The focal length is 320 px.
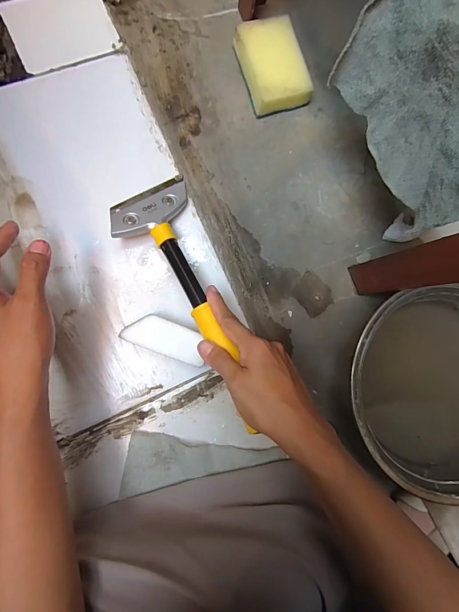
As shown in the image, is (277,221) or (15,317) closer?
(15,317)

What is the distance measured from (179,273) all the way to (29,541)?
24.8cm

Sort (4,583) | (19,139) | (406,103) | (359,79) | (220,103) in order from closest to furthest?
(4,583), (406,103), (359,79), (19,139), (220,103)

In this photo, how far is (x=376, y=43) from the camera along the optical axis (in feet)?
0.81

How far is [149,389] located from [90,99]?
1.149 feet

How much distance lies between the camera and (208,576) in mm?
284

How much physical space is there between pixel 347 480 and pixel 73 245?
1.167ft

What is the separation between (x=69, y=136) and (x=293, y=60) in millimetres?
279

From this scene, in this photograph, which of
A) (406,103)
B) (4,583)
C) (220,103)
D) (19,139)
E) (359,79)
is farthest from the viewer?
(220,103)

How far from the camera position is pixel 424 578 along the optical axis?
219 mm

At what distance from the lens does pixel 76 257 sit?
368 millimetres

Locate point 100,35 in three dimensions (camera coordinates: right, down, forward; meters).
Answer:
(-0.156, -0.329, 0.392)

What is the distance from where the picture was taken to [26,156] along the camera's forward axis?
0.37 meters

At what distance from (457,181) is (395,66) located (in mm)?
97

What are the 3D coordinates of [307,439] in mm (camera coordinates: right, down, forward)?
(61, 104, 252)

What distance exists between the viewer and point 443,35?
0.670 feet

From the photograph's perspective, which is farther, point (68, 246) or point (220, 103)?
point (220, 103)

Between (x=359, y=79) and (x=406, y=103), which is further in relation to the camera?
(x=359, y=79)

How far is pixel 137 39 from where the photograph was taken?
0.40 m

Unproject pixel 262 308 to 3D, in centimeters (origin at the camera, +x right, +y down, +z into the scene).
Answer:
(4.1, 0.3, 39.9)

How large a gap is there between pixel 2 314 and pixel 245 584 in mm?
310

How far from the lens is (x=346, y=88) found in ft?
0.93

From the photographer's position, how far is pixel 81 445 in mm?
356
